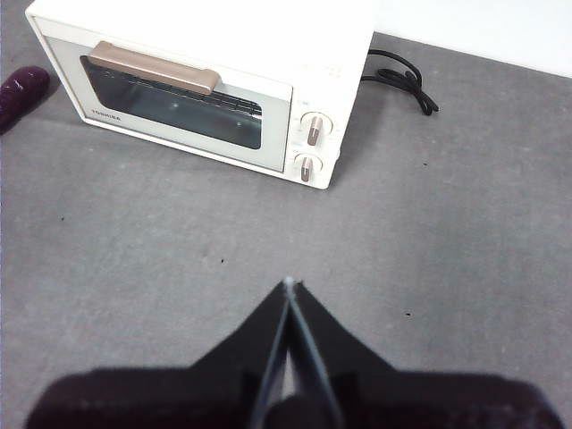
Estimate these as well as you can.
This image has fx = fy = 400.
(1) Which is at less depth: the oven located at (201, 84) or the point at (175, 184)?
Solution: The oven located at (201, 84)
(2) What is the depth value of the point at (418, 223)? [cm]
Solution: 58.5 cm
(3) Are the camera and the point at (342, 45) separated by more than 23 cm?
Solution: Yes
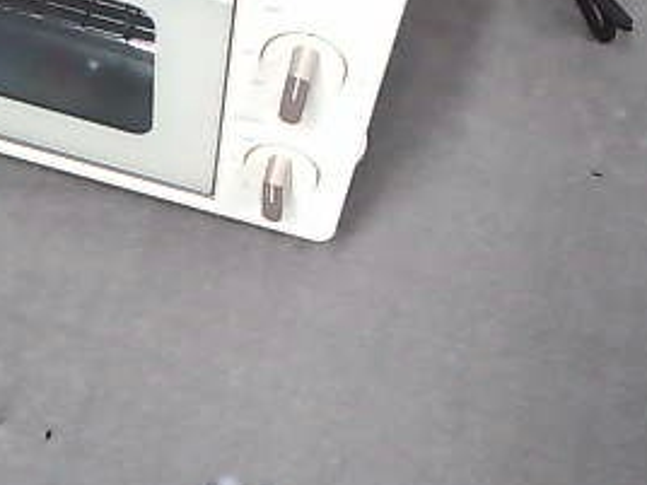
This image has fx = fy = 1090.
(4) Which is at less depth: the point at (172, 326) or the point at (218, 44)?
Solution: The point at (218, 44)
(5) What is the depth value of the point at (88, 220)? [cm]
Solution: 58.4 cm
(6) Are the camera and the point at (249, 76) separated by more than 60 cm?
Solution: No
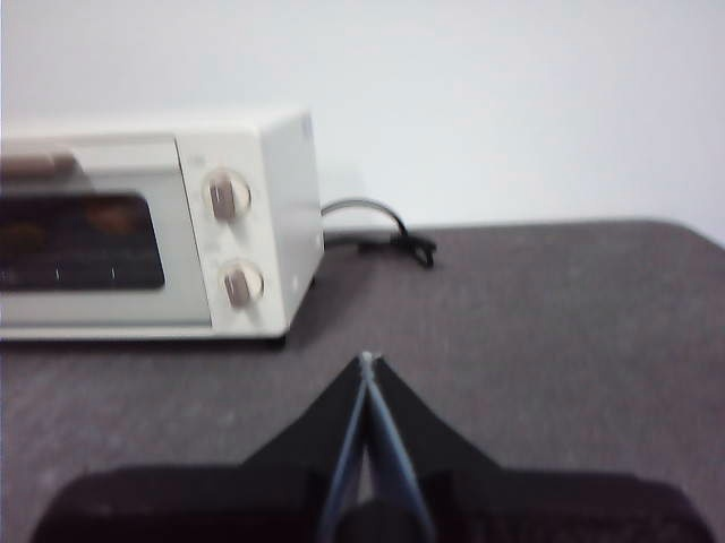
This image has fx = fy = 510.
(7) Which is at less depth: the point at (647, 246) or the oven located at (158, 221)?
Solution: The oven located at (158, 221)
(8) What is the depth value of the point at (361, 303)? [cm]
Solution: 56.3 cm
(9) Are the camera and the point at (357, 209) separated by more than 140 cm?
Solution: No
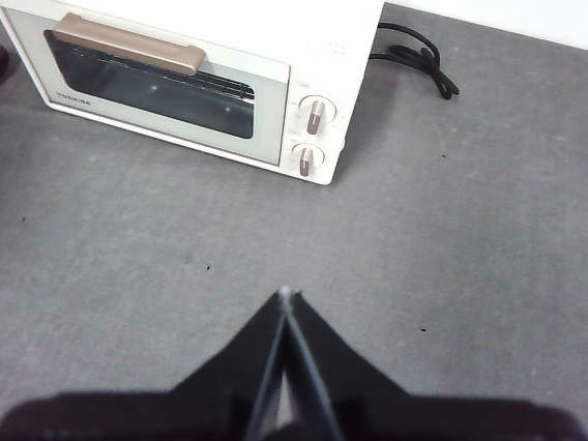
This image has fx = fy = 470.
(10) Which is at less depth: the oven located at (188, 63) or the point at (407, 269)?
Solution: The oven located at (188, 63)
(11) What is the depth value of the point at (570, 286)? [cm]
Solution: 56.5 cm
(12) Are the camera and the point at (411, 306) separated by more than 20 cm?
Solution: Yes
